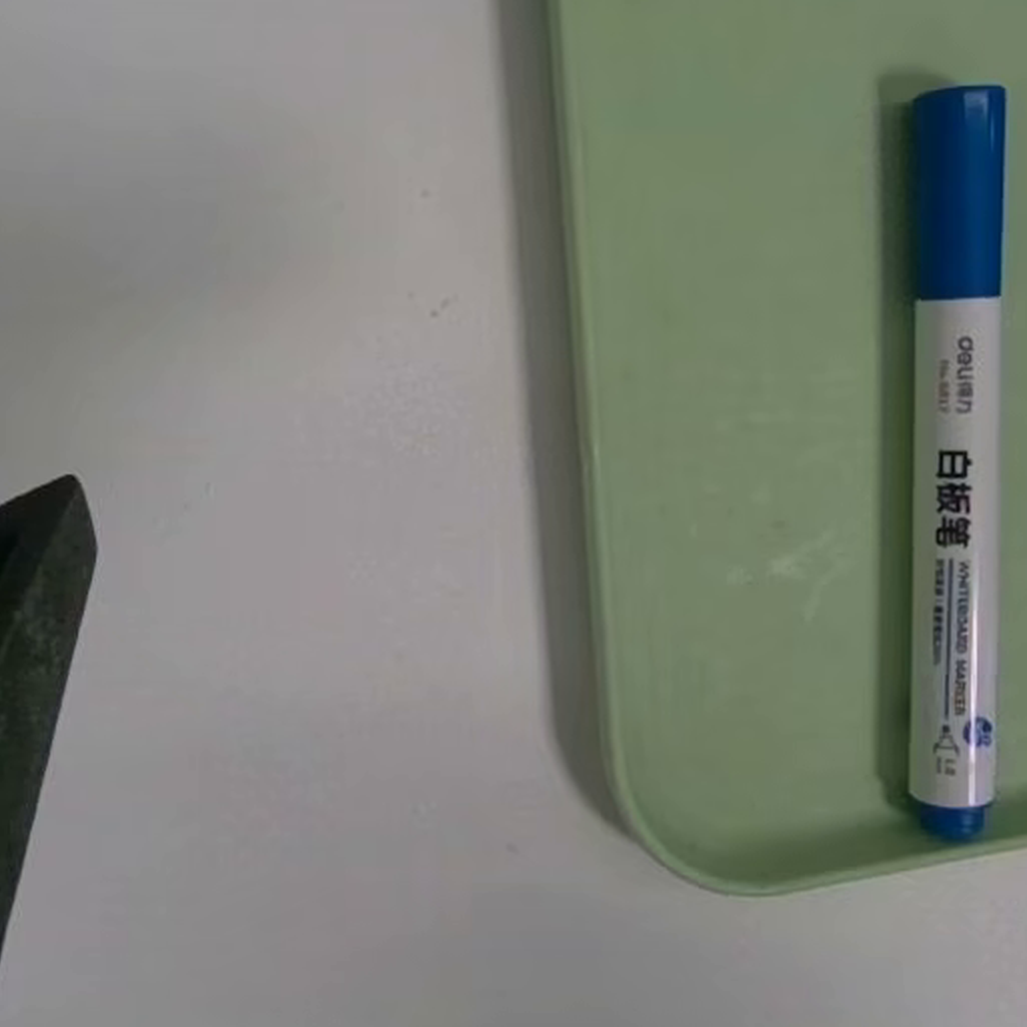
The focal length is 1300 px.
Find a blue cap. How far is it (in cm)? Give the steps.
Position in the image: (957, 115)
Edge pixels: (957, 87), (957, 297)
Size in the image = 297 - 87 = 210 px
True size ≈ 3.7 cm
Distance = focal length × true size / size in the image = 1300 × 3.7 / 210 = 22.9 cm
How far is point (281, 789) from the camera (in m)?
0.242
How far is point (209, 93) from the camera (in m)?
0.220
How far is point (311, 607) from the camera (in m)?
0.238
